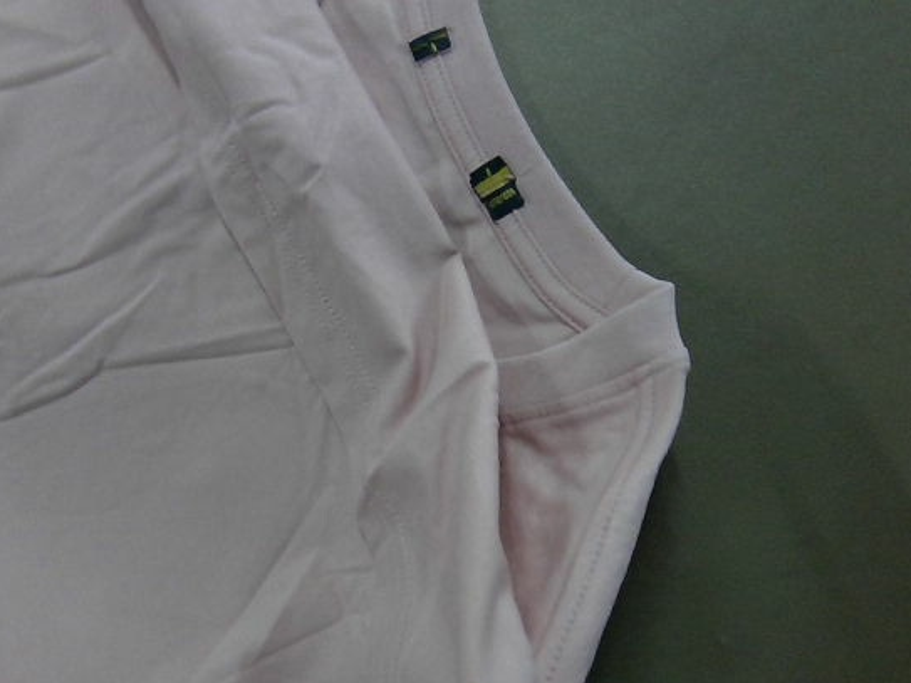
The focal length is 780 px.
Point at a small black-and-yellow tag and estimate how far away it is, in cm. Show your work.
Position in the image: (492, 180)
Endpoints: (483, 164), (511, 210)
Span in pixels = √((511 - 483)² + (210 - 164)²) = 54 px
True span ≈ 1.7 cm
Distance from the camera = focal length · true span / span in pixels = 780 · 1.7 / 54 = 24.6 cm
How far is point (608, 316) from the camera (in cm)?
22.7
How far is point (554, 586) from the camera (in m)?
0.215
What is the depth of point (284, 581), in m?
0.242
